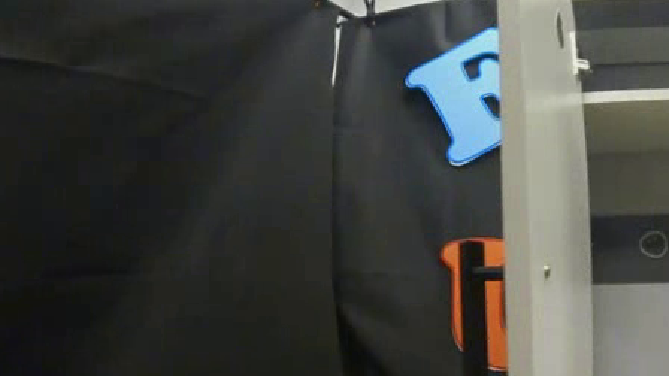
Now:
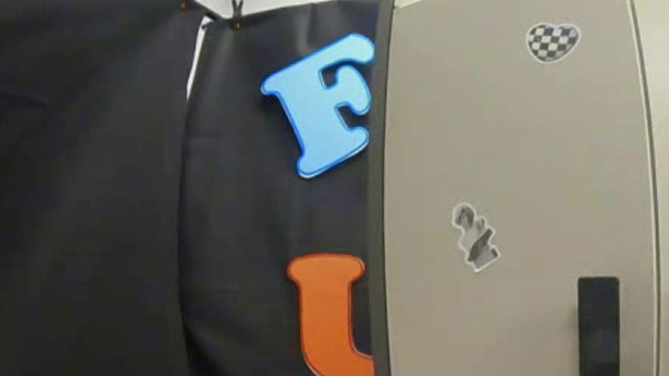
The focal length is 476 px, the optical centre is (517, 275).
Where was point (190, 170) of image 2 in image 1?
[340, 160]
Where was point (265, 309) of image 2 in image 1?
[417, 292]
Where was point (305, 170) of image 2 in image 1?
[455, 159]
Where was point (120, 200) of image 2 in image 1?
[271, 187]
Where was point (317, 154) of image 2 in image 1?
[465, 143]
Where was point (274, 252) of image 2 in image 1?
[427, 237]
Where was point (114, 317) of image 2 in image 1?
[265, 297]
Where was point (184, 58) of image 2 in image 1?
[325, 54]
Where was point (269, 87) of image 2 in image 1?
[413, 80]
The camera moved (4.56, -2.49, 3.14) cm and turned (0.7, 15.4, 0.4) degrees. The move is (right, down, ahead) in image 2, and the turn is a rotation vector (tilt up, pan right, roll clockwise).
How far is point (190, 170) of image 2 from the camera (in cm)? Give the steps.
Same point in image 1: (340, 160)
Lens distortion: too large to triangulate
Estimated depth ~ 80.2 cm
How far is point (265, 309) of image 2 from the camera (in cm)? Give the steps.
Same point in image 1: (417, 292)
Lens distortion: too large to triangulate
Estimated depth ~ 87.2 cm
